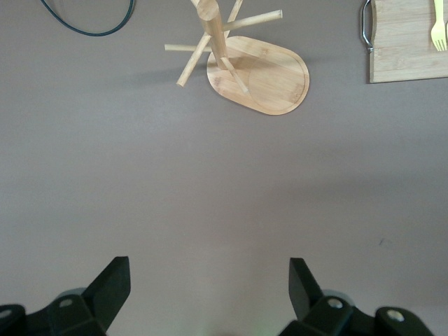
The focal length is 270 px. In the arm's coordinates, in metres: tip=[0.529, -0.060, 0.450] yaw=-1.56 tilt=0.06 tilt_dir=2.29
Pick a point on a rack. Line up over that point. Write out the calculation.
Rack: pixel (213, 36)
Where the gripper would land: (231, 172)
Offset right in the image ≈ -0.013 m
Offset up in the image ≈ 0.211 m
Image right, in the arm's axes = (cos(yaw), sin(yaw)) = (cos(-1.56), sin(-1.56)) = (0.011, -1.000)
Image up, in the arm's axes = (-sin(yaw), cos(yaw)) = (1.000, 0.011)
Move = offset right × image right + offset up × image up = -0.013 × (0.011, -1.000) + 0.211 × (1.000, 0.011) = (0.211, 0.015) m
Goal = tip + move = (0.529, -0.060) + (0.211, 0.015) = (0.740, -0.045) m
Distance to move = √(0.211² + 0.015²) = 0.212 m
Lined up before moving (within 0.02 m)? 0.212 ≥ 0.02, so no
